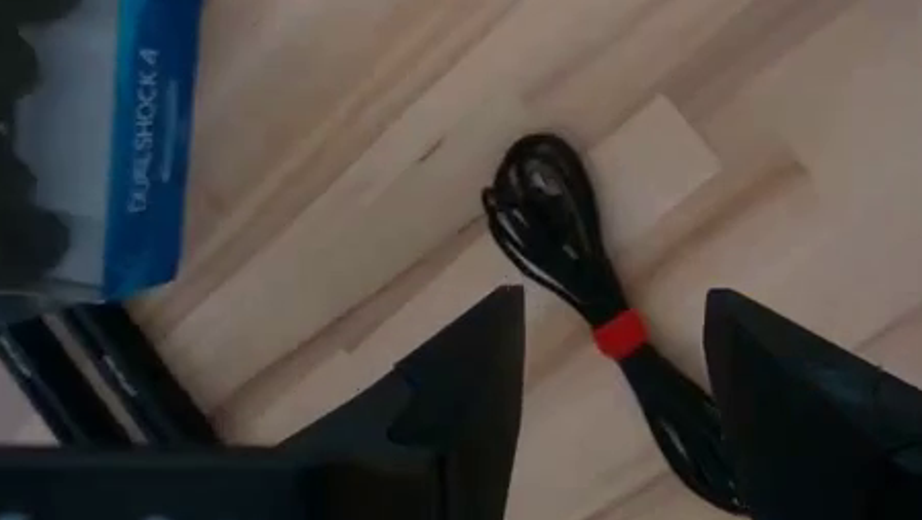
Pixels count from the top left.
Query: Is the separation between the blue rectangular box at (23, 120) and the tool tip below 10 cm?
Result: no
